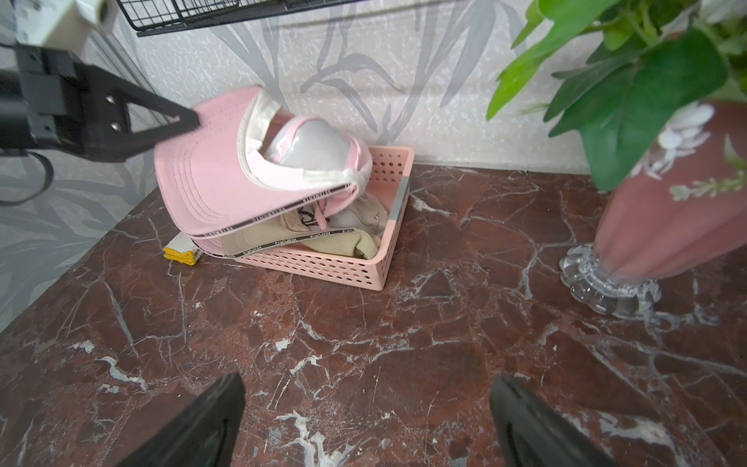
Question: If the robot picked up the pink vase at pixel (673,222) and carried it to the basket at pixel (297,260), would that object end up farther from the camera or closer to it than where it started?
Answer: farther

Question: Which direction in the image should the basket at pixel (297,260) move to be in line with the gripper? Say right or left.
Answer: right

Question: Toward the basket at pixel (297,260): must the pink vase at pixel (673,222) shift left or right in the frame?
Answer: left

